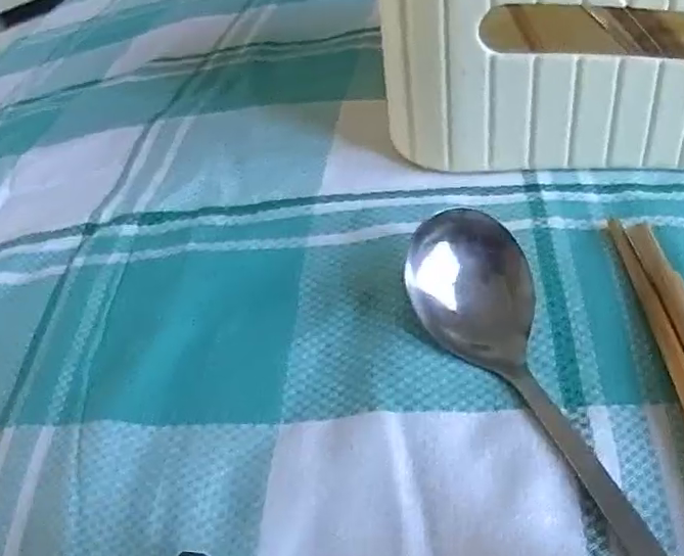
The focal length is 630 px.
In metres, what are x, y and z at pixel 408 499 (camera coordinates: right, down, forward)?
(0.014, 0.050, 0.138)

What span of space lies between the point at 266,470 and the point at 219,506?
15mm

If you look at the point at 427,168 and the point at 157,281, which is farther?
the point at 427,168

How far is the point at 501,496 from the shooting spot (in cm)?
13.4

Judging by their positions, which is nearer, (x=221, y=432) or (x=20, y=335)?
(x=221, y=432)

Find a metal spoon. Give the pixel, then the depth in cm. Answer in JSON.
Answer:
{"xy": [477, 307], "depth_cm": 16.2}

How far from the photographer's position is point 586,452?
5.45 inches

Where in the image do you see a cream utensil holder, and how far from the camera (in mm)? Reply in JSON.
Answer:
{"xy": [600, 15], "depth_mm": 185}

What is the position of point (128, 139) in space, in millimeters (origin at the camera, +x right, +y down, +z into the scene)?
(-108, -71, 301)

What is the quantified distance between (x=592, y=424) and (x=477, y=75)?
0.123m

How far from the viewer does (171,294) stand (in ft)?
0.677

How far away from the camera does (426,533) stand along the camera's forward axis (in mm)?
131

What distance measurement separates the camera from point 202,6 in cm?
46.1

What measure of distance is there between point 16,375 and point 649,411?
196 mm

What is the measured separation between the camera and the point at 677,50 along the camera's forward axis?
189 millimetres

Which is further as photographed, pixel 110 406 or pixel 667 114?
pixel 667 114

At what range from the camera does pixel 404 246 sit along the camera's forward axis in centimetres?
20.1

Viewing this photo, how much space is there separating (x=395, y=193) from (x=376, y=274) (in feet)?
0.147

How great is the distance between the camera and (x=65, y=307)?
0.213 metres
